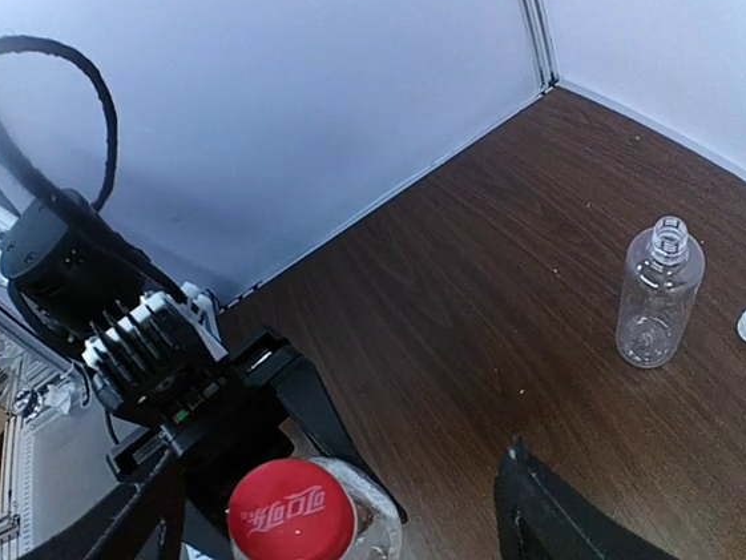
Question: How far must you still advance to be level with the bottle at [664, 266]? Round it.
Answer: Roughly 18 centimetres ahead of the tips.

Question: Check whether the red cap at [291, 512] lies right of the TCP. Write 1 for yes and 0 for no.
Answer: 0

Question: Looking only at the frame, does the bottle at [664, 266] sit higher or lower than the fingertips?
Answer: The bottle at [664, 266] is higher in the frame.

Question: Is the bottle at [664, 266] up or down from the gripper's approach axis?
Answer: You'd move down.

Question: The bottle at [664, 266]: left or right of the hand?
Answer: Confirmed: right.

